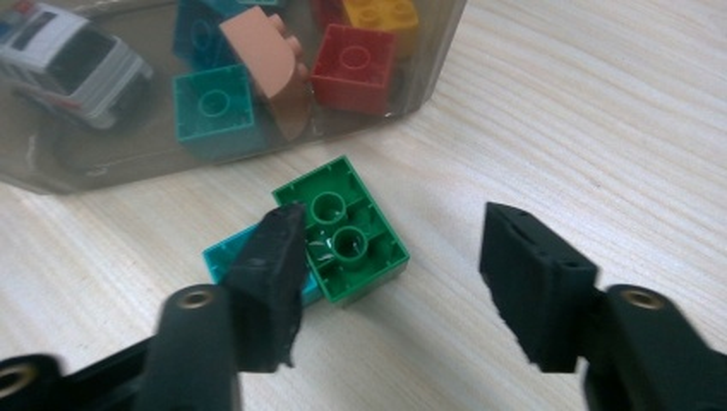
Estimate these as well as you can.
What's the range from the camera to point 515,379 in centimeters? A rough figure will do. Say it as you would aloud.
fourteen centimetres
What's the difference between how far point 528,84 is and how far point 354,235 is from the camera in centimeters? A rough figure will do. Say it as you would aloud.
five centimetres
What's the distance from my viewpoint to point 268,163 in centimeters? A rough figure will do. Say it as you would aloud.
seventeen centimetres
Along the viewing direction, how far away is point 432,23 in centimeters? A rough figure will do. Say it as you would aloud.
twelve centimetres
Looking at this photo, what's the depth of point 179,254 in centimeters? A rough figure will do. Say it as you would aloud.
sixteen centimetres
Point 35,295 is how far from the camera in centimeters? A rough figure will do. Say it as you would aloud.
fifteen centimetres
